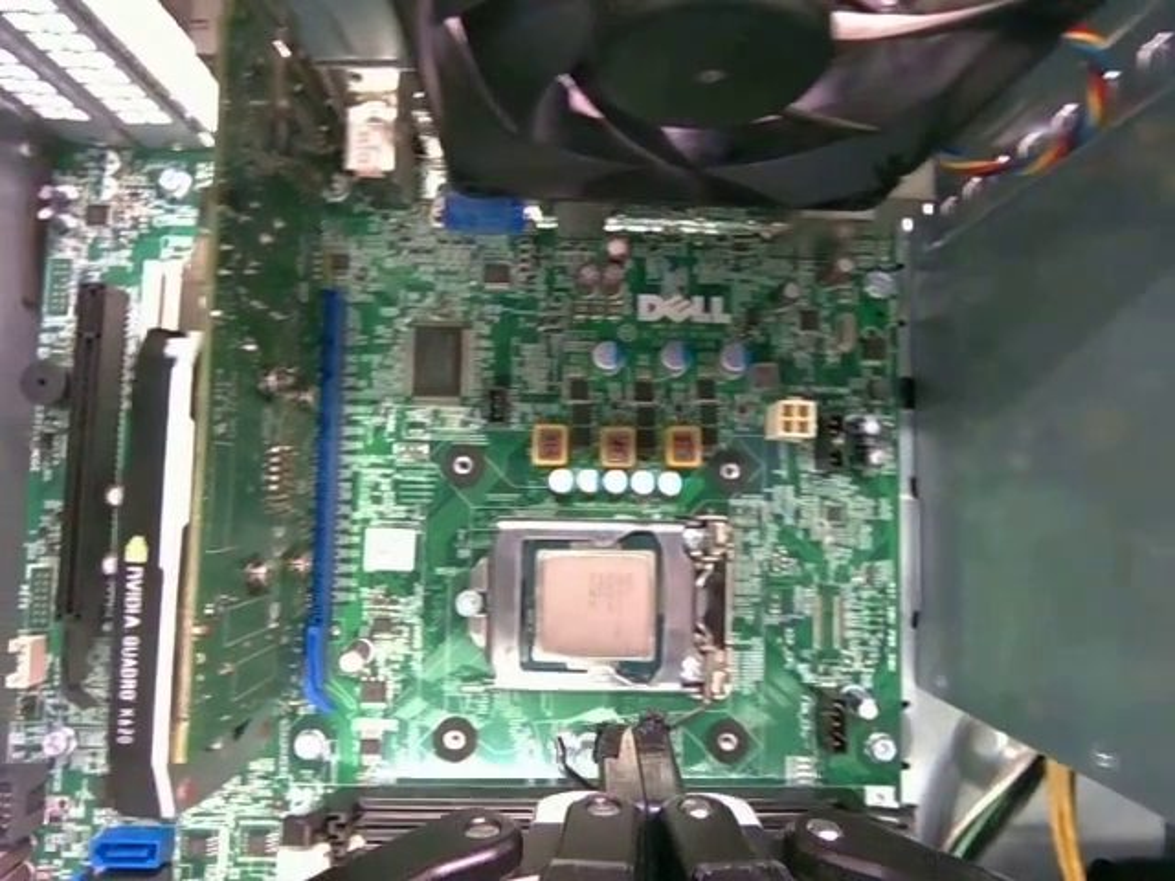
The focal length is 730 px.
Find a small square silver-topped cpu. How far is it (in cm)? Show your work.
Location: (593, 591)
Endpoints: (537, 604), (656, 604)
Apparent span = 656 − 537 = 119 px
True span ≈ 3.2 cm
Distance = focal length × true span / apparent span = 730 × 3.2 / 119 = 19.6 cm
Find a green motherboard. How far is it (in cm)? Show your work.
Location: (581, 487)
Endpoints: (33, 439), (896, 447)
Apparent span = √((896 − 33)² + (447 − 439)²) = 863 px
True span ≈ 24.2 cm
Distance = focal length × true span / apparent span = 730 × 24.2 / 863 = 20.5 cm
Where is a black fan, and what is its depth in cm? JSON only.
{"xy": [680, 101], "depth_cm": 12.1}
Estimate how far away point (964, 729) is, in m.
0.21
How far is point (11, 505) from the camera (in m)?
0.19
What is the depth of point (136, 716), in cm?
12.7
